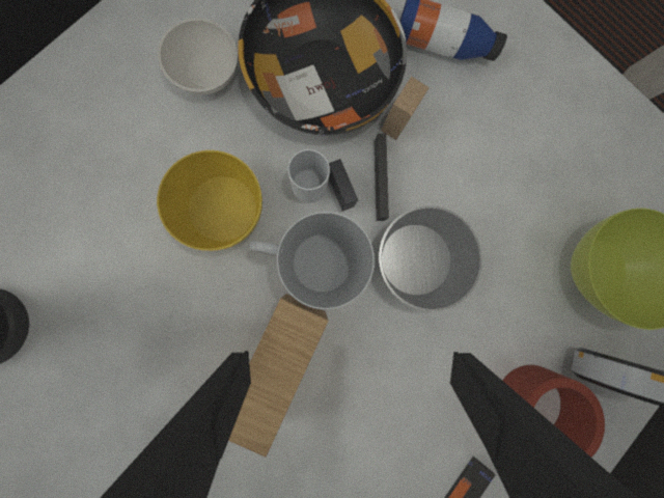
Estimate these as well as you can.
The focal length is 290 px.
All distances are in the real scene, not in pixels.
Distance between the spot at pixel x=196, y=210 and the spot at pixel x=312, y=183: 14.6 centimetres
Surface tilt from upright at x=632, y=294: 39°
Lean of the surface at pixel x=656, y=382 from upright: 78°
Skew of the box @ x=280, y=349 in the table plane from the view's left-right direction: 65°
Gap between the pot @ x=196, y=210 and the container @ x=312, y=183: 3.4 centimetres
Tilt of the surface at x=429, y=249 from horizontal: 0°
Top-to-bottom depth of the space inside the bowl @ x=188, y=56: 2.7 centimetres
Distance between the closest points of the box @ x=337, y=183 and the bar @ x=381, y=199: 2.8 centimetres
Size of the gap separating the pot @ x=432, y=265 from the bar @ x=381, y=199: 1.0 centimetres
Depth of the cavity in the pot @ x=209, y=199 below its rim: 4.5 centimetres
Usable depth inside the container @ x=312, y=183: 5.8 centimetres
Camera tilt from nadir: 6°
